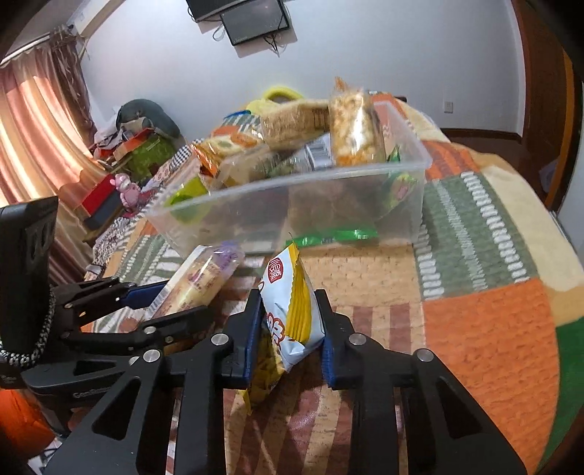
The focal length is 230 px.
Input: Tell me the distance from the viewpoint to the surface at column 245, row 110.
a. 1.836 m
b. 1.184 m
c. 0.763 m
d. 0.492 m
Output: c. 0.763 m
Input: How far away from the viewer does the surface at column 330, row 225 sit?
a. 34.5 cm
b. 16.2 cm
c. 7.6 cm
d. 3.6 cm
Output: b. 16.2 cm
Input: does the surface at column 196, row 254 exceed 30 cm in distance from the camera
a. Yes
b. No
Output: b. No
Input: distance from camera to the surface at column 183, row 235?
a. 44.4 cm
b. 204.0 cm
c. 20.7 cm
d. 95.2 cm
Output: c. 20.7 cm
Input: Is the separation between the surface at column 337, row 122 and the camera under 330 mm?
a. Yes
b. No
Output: a. Yes
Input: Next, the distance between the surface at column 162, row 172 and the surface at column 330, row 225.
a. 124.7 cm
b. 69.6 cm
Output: a. 124.7 cm
